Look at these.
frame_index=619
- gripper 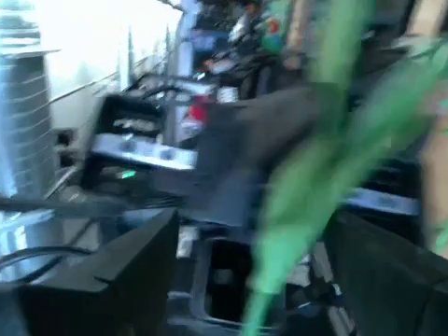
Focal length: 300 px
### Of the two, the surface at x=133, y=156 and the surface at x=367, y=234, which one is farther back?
surface at x=133, y=156

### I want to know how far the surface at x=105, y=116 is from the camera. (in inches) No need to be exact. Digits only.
6

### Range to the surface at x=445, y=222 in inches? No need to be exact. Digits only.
23

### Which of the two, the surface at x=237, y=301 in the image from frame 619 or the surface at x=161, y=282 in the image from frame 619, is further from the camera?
surface at x=237, y=301 in the image from frame 619

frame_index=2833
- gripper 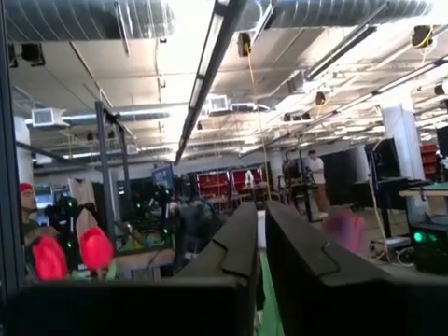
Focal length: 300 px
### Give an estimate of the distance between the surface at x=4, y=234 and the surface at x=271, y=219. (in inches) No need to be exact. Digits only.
27

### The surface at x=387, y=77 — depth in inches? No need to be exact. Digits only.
184

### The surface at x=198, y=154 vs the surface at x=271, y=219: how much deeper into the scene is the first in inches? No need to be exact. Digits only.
226

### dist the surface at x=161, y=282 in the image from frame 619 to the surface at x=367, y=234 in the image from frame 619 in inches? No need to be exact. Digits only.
2

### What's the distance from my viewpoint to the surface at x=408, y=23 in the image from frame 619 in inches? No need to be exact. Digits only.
28

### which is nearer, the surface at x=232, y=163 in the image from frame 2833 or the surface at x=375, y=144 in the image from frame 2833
surface at x=375, y=144 in the image from frame 2833

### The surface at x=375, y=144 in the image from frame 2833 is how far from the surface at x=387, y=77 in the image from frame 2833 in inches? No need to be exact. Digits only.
55

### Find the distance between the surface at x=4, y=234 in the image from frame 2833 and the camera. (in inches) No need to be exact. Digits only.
24

